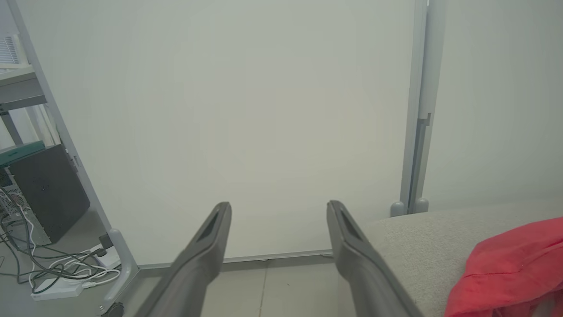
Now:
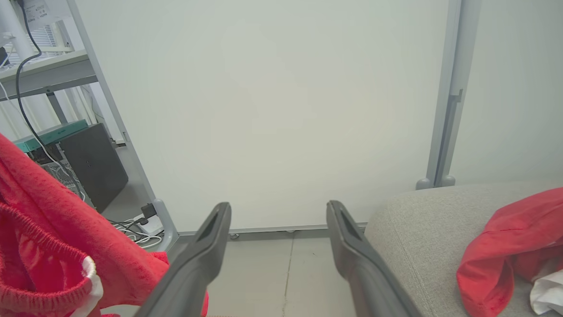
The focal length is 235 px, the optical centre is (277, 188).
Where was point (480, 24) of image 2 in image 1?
[443, 49]
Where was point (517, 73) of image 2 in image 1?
[481, 97]
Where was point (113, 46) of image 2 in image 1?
[63, 63]
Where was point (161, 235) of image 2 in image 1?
[119, 269]
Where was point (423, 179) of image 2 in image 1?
[397, 203]
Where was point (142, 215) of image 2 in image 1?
[100, 245]
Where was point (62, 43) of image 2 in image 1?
[25, 60]
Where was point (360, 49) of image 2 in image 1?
[327, 72]
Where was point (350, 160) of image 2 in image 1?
[322, 184]
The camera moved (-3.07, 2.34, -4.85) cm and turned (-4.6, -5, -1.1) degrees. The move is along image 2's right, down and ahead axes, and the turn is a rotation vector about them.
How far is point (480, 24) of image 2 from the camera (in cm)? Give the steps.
Match in image 1: (443, 49)
Lens distortion: too large to triangulate
Depth by eye ≈ 54.7 cm
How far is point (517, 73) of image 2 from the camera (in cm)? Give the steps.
Match in image 1: (481, 97)
Lens distortion: too large to triangulate
Depth by eye ≈ 58.5 cm
